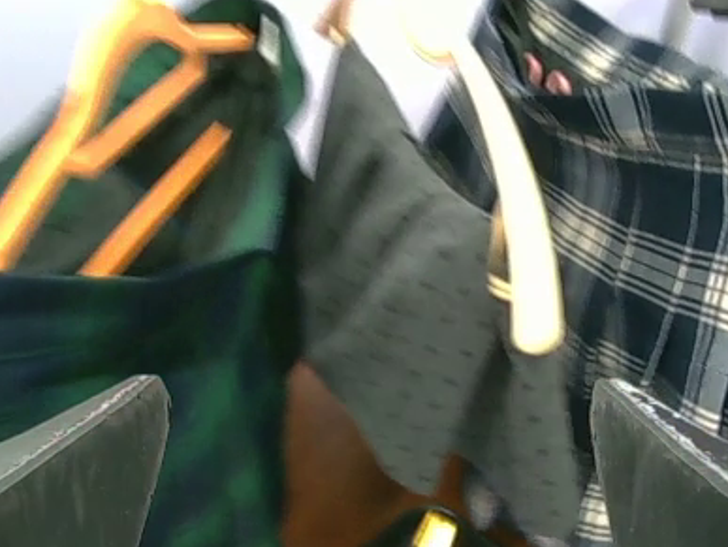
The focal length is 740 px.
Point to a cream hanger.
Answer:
[510, 213]

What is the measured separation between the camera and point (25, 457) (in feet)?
0.34

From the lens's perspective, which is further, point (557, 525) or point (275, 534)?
point (275, 534)

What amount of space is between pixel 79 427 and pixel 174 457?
0.36m

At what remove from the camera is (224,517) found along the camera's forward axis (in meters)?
0.54

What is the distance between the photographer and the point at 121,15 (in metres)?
0.38

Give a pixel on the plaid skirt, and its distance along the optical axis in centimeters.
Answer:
(727, 232), 38.6 centimeters

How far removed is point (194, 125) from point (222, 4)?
8.8 cm

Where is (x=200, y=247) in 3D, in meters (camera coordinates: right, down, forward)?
(-0.106, -0.017, 0.487)

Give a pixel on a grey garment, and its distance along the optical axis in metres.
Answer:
(407, 326), 0.451 metres

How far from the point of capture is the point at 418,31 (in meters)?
0.46

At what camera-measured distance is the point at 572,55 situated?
512 mm

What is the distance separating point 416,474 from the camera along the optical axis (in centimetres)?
47.7

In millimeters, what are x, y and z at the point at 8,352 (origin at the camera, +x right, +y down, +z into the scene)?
(-141, 32, 302)

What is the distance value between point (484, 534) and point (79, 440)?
612mm

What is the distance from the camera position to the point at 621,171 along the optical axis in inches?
17.87

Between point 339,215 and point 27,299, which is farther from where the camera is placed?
point 339,215

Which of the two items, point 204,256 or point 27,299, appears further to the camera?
point 204,256

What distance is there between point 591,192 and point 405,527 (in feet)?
1.20

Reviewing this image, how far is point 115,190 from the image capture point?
0.46 meters
